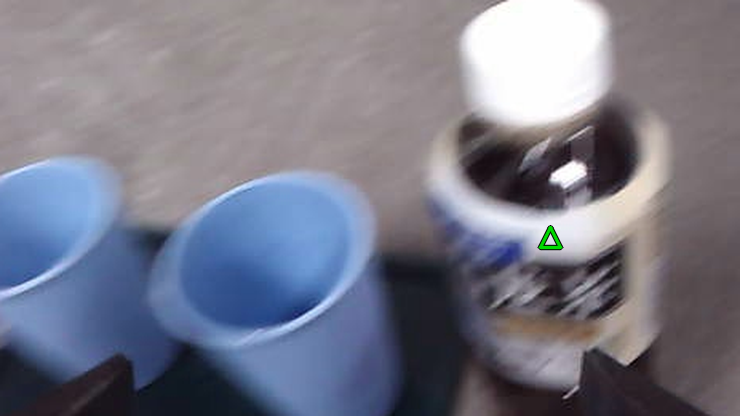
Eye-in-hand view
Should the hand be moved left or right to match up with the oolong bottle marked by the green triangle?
Right

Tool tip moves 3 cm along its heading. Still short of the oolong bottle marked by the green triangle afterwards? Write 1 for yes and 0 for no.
1

